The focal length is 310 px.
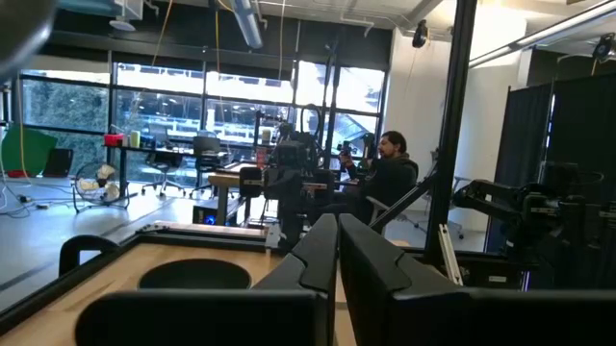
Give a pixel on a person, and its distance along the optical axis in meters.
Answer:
(386,178), 2.353 meters

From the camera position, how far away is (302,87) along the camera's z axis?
14.967 feet

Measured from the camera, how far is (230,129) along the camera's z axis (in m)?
4.569

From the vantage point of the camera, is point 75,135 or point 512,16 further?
point 75,135

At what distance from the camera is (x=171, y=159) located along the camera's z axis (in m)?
4.497

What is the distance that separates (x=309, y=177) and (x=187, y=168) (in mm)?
4256

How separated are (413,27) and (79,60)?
4.679m

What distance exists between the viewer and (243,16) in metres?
3.817

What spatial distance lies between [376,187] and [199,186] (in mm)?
2955

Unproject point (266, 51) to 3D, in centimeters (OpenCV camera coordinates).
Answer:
(-63.6, -180.9, 448.1)

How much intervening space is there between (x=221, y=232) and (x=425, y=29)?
13.744 feet

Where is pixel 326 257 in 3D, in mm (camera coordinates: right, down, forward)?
(4, 19, 73)

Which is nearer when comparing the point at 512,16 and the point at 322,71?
the point at 512,16

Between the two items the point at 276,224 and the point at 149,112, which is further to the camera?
the point at 149,112

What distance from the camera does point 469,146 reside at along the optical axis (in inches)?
150.78

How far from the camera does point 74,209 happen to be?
387.9 centimetres

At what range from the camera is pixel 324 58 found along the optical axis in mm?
4500

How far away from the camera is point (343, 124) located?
4591 mm
